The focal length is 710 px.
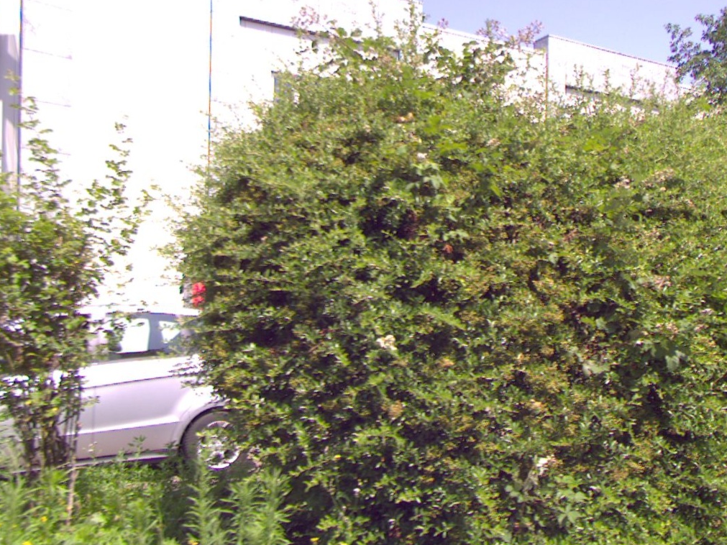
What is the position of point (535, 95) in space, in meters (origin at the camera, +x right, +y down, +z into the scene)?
(0.80, -0.78, 3.31)

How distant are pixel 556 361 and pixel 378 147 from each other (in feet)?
3.75

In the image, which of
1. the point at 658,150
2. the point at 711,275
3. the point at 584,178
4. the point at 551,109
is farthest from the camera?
the point at 551,109

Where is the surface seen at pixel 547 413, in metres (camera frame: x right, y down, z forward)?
(0.73, 0.54, 2.77)

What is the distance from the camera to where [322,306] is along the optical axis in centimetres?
277

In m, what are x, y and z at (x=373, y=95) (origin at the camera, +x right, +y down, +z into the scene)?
(0.05, -0.78, 3.30)

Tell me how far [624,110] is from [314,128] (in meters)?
2.11

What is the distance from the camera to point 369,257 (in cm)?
285

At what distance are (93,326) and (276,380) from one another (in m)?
1.10

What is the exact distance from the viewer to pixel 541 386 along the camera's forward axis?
2.79 m

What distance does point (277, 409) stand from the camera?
9.08ft

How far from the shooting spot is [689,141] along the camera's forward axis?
3.78 m

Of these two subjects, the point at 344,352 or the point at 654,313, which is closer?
the point at 344,352

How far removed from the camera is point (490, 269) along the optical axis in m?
2.88

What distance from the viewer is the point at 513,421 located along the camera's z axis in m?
2.80

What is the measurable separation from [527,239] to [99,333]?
2.02 meters

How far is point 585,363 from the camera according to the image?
2867 mm

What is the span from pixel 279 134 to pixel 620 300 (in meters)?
1.71

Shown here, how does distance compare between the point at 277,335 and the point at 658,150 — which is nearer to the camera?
the point at 277,335

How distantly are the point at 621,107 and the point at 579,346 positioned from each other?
5.26 ft

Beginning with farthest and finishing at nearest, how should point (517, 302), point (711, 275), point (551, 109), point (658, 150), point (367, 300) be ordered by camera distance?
point (551, 109) > point (658, 150) > point (711, 275) > point (517, 302) > point (367, 300)

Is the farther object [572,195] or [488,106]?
[488,106]

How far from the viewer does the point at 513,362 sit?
2.78 meters
